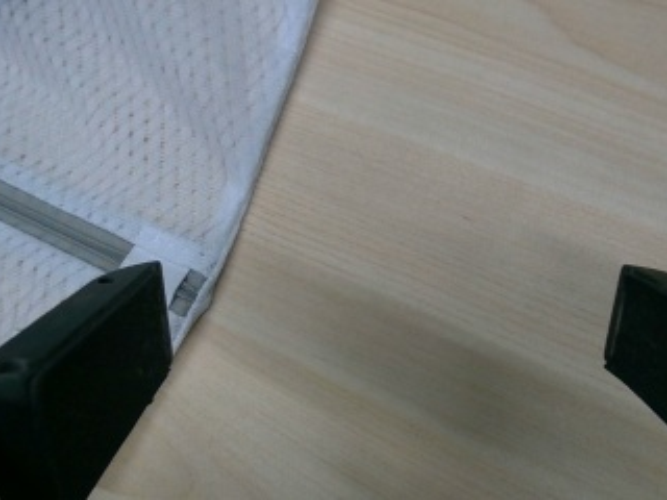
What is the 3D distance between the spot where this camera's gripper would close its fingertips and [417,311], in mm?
39

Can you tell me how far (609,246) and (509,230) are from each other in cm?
3.1

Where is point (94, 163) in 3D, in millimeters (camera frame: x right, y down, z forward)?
(-92, -33, 176)

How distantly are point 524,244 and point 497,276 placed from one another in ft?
0.04

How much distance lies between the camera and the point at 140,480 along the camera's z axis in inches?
5.87

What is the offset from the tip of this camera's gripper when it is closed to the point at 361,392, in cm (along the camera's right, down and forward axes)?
(-0.3, 3.9, 3.1)

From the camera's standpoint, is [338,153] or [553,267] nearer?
[553,267]

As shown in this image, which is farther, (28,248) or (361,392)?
(28,248)

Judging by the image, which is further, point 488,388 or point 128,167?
point 128,167

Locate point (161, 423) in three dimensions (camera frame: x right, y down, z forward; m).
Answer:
(-0.057, 0.058, 0.152)

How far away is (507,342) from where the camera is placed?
13.9cm

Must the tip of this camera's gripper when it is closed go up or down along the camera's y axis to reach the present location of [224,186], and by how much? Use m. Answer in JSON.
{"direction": "up", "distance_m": 0.030}

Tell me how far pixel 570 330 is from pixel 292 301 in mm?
89

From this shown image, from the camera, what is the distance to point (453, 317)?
5.66 inches

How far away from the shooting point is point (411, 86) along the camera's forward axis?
0.536 ft

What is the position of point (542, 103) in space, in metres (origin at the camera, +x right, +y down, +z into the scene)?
(0.073, -0.051, 0.154)

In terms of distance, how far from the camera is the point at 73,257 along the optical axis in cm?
17.0

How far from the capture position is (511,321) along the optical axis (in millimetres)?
141

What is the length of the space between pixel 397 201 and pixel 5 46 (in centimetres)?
17.4

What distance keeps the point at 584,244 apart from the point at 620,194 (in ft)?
0.07

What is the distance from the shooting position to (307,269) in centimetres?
15.5

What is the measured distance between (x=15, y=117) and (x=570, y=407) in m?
0.23

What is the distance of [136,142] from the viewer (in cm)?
17.6

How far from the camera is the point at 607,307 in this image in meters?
0.14

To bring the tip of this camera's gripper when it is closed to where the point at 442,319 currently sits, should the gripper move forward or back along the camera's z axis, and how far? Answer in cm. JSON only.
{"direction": "forward", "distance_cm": 3.2}
